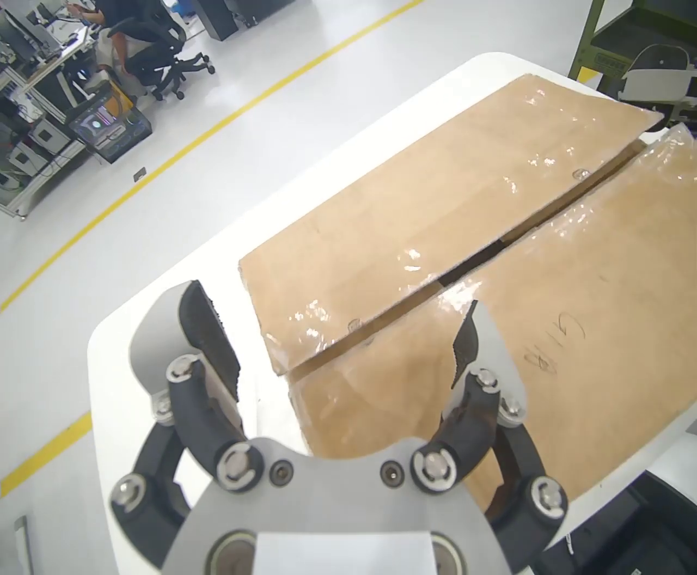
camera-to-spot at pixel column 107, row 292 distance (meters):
1.47
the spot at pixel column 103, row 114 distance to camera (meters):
1.88
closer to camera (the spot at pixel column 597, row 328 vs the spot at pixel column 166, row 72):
spot at pixel column 597, row 328
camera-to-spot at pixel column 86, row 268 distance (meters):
1.63
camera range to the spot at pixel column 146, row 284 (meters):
1.40
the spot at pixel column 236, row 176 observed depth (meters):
1.55
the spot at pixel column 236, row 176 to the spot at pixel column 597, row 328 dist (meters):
1.76
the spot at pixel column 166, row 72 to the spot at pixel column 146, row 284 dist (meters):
2.19
